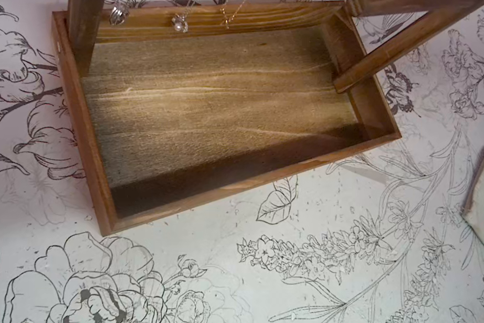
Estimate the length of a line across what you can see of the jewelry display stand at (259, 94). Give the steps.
True size ≈ 31.0 cm
Opposite edges: (52, 19), (388, 141)
Size in the image = √((388 - 52)² + (141 - 19)²) = 357 px
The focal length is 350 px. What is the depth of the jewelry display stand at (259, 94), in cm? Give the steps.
Distance from the camera = focal length · true size / size in the image = 350 · 31.0 / 357 = 30.4 cm
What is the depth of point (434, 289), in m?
0.370
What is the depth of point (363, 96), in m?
0.380
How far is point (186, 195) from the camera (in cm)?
28.6
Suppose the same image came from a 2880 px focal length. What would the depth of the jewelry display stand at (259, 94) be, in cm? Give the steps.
Distance from the camera = focal length · true size / size in the image = 2880 · 31.0 / 357 = 250.1 cm
